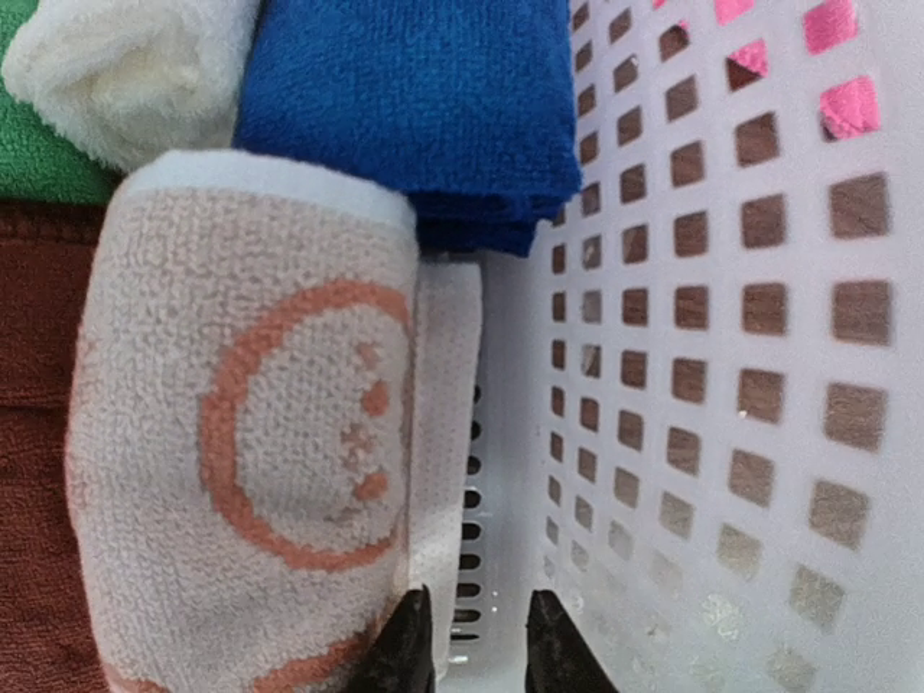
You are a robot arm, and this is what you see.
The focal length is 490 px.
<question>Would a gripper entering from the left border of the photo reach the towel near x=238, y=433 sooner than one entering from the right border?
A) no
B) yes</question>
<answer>B</answer>
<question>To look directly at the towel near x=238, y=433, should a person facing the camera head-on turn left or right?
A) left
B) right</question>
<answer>B</answer>
